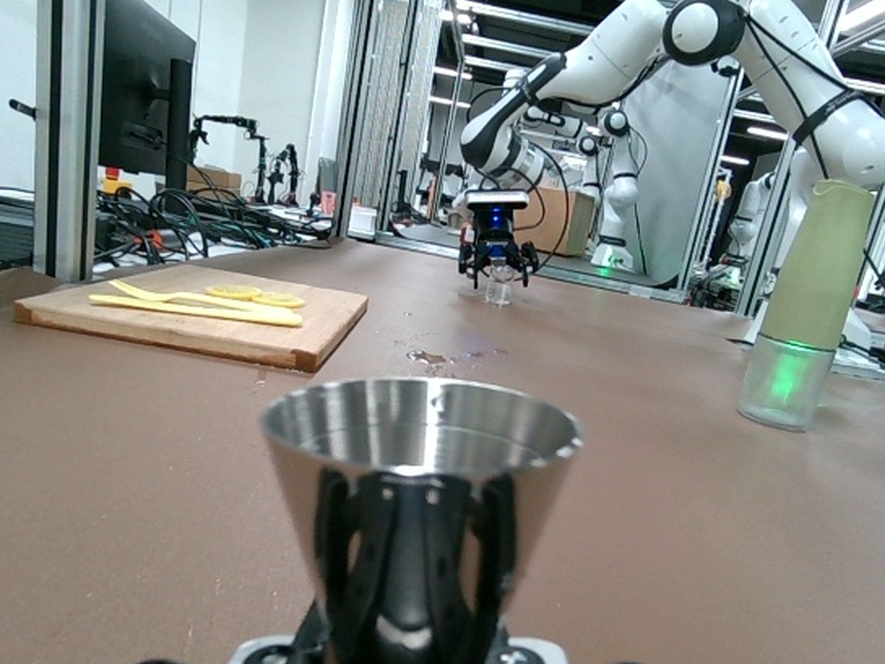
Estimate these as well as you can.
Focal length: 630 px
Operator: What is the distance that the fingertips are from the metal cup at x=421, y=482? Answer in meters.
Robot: 0.096 meters.
